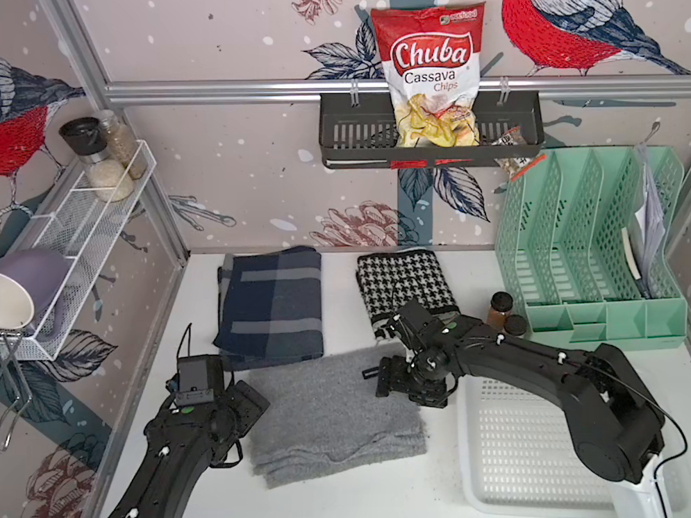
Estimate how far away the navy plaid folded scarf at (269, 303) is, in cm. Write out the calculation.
Real span ≈ 23.0 cm
Edge pixels: (217, 303), (321, 303)
Apparent span = 321 - 217 = 104 px
Focal length ≈ 500 px
Depth = focal length · real span / apparent span = 500 · 23.0 / 104 = 110.6 cm
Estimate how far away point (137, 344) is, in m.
1.123
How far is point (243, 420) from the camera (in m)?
0.802
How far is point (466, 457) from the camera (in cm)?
79.8
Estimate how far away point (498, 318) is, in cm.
100.7
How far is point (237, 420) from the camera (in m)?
0.781
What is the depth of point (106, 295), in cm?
98.7
